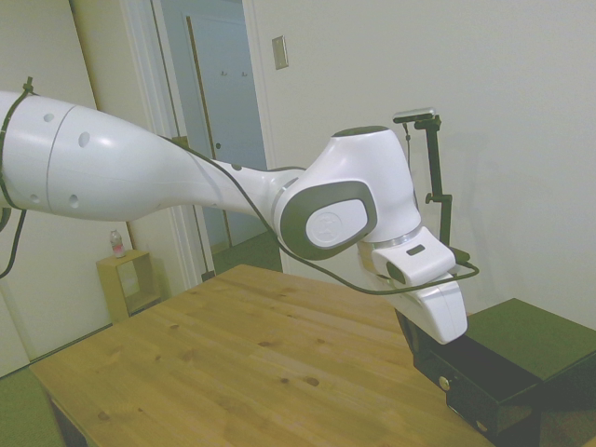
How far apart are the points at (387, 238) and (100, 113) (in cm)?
32.8
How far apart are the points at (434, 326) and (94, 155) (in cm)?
38.5
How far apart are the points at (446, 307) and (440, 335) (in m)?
0.03
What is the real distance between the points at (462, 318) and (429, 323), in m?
0.04
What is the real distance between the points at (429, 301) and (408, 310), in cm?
7.6
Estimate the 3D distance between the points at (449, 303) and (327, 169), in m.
0.20
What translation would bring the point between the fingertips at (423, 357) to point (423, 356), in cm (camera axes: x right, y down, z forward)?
-0.5, -0.6, -1.4
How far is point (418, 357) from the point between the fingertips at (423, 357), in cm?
1.8
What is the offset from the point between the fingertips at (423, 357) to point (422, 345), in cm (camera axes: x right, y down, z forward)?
-0.9, -2.4, -2.4
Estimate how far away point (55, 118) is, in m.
0.32
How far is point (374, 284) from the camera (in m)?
0.55
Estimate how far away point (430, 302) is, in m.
0.40
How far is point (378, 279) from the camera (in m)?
0.53
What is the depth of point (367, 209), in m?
0.40
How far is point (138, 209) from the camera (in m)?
0.37
